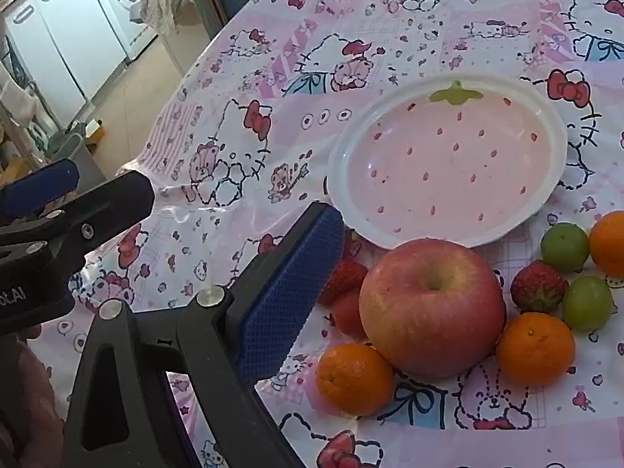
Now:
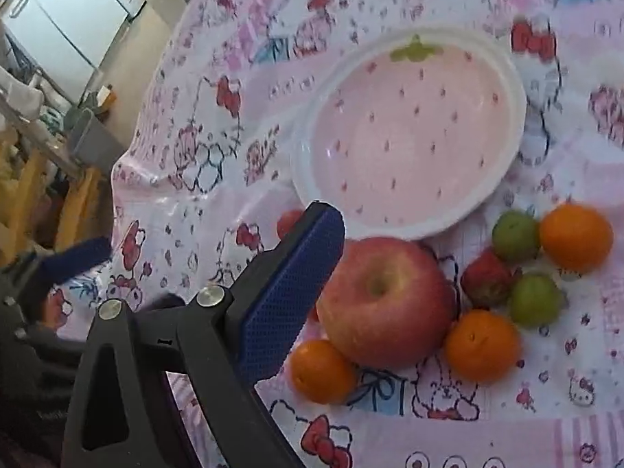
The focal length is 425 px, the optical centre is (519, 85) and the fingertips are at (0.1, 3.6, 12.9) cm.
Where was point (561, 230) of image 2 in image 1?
[612, 234]
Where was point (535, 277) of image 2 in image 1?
[589, 280]
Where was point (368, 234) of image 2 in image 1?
[418, 238]
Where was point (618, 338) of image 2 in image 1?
out of view
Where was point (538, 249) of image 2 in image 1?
[585, 259]
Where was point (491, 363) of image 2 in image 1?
[550, 362]
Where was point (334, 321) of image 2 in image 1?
[387, 313]
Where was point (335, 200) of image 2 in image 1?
[372, 219]
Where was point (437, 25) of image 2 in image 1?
[476, 73]
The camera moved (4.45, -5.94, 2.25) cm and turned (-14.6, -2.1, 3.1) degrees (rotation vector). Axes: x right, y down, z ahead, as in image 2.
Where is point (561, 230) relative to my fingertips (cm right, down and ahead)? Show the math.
Same point in image 1: (612, 234)
Lens distortion: small
Corrected for the turn = (612, 234) rotated by (14.6, 2.1, -3.1) degrees = (628, 116)
Disparity in y = 116 − 230 = -114 px
Pixels from centre = 116 − 85 = 31 px
Depth = (focal length × move down − pixels from centre × move ahead) ÷ disparity = (425 × (-5.94) − 31 × 2.25) ÷ (-114) = (-2524.5 − 69.75) ÷ (-114) = -2594.25 ÷ (-114) = 22.8 cm
Right of the camera ≈ 2.4 cm
Down from the camera ≈ 8.1 cm
From the fingertips = (right, down, depth) − fingertips = (2.4, 8.1, 22.8) − (0.1, 3.6, 12.9) = (2.3, 4.5, 9.9) cm
If I closed now, would that point be between the fingertips? no
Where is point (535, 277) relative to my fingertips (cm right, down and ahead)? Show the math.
Same point in image 1: (589, 280)
Lens distortion: large, but it mostly cancels out here
Corrected for the turn = (589, 280) rotated by (14.6, 2.1, -3.1) degrees = (606, 157)
Disparity in y = 157 − 277 = -120 px
Pixels from centre = 157 − 85 = 72 px
Depth = (focal length × move down − pixels from centre × move ahead) ÷ disparity = (425 × (-5.94) − 72 × 2.25) ÷ (-120) = (-2524.5 − 162) ÷ (-120) = -2686.5 ÷ (-120) = 22.4 cm
Right of the camera ≈ 0.9 cm
Down from the camera ≈ 10.9 cm
From the fingertips = (right, down, depth) − fingertips = (0.9, 10.9, 22.4) − (0.1, 3.6, 12.9) = (0.8, 7.3, 9.5) cm
If I closed now, would that point be between the fingertips? no
